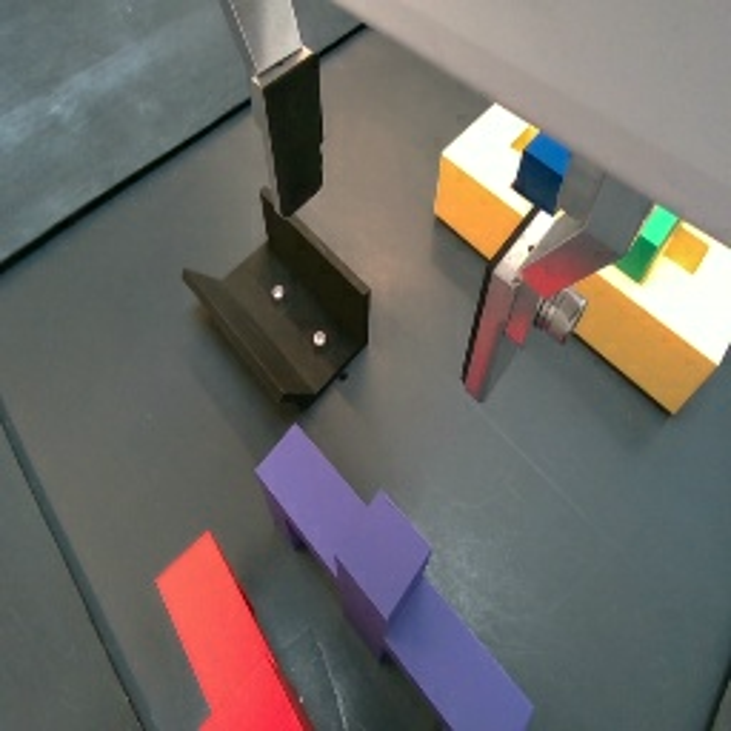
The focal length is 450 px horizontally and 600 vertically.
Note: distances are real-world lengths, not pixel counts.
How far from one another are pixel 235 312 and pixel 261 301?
28 millimetres

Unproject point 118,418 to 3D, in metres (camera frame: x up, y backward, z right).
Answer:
(-0.030, -0.332, -0.179)

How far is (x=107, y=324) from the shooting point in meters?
0.370

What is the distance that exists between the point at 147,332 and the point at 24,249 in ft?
0.487

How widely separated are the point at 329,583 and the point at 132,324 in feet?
0.759

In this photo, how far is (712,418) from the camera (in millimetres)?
329

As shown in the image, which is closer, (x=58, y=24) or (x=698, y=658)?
(x=698, y=658)

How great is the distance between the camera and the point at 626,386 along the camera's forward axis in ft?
1.118

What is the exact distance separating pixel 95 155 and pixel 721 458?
560 millimetres

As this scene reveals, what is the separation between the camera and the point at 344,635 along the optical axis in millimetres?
269

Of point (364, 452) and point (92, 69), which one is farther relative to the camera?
point (92, 69)

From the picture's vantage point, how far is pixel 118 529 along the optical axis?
297mm

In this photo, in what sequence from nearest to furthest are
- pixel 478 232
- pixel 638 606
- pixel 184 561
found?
pixel 184 561
pixel 638 606
pixel 478 232

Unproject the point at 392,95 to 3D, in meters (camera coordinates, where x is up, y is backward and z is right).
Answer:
(0.231, -0.508, 0.040)

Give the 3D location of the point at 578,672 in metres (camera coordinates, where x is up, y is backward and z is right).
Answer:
(-0.136, -0.259, 0.130)

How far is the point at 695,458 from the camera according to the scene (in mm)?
316

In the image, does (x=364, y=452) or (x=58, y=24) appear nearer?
(x=364, y=452)

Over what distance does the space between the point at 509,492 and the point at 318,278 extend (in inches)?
7.32

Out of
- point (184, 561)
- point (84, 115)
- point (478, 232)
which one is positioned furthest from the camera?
point (84, 115)

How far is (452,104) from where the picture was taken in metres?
0.499

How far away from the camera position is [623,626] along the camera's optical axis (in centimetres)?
27.0

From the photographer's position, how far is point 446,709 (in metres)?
0.194

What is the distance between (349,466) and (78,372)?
0.733ft
